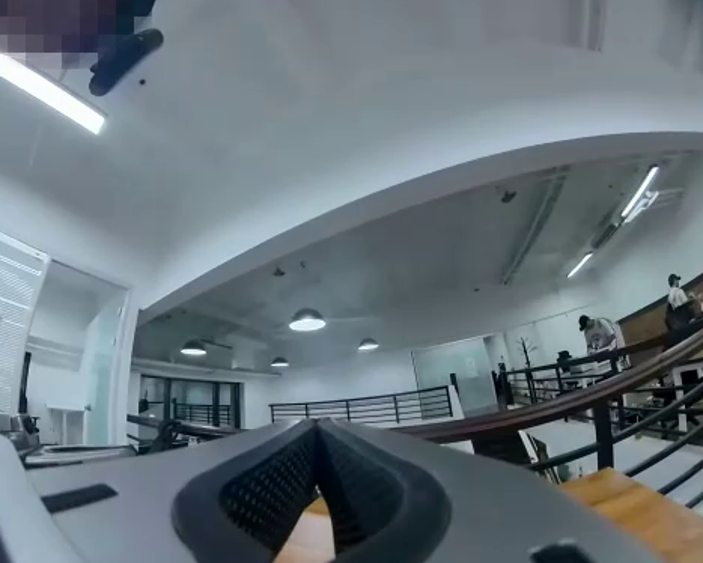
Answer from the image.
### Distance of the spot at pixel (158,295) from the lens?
Maybe 179 centimetres.

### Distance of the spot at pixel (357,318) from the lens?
Maybe 693 centimetres.

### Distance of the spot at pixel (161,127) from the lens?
Maybe 167 centimetres.

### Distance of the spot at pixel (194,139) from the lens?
Maybe 192 centimetres.

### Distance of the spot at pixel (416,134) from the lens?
Maybe 132 centimetres.

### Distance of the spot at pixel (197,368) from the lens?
Maybe 429 centimetres.

